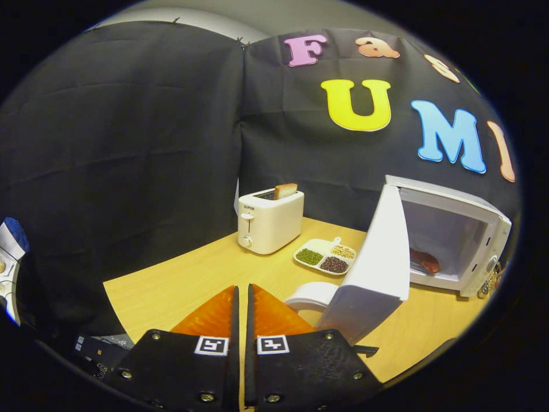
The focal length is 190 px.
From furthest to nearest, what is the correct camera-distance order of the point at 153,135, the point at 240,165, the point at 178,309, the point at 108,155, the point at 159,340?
the point at 240,165 > the point at 153,135 > the point at 108,155 > the point at 178,309 > the point at 159,340

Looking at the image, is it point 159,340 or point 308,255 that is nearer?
point 159,340

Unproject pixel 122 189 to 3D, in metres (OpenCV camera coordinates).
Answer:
(-0.538, -0.078, 0.509)

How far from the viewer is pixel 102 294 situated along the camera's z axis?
0.446 metres

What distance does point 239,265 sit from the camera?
0.440m

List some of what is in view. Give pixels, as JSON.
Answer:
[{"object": "microwave", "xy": [470, 229]}, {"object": "food", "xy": [425, 261]}]

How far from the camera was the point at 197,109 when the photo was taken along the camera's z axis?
26.23 inches

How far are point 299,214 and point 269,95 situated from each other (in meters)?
0.713

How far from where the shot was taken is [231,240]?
1.911 feet

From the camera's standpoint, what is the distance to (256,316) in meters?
0.094

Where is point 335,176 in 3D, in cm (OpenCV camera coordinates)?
(25.8, -14.2, 75.4)

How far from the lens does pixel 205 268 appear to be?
41.3 centimetres

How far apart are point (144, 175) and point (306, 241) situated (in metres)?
0.638

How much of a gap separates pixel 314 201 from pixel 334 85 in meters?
0.636

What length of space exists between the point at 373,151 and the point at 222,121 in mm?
682

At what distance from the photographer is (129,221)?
0.550 meters

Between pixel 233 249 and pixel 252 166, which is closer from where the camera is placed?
pixel 233 249

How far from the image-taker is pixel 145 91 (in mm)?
459
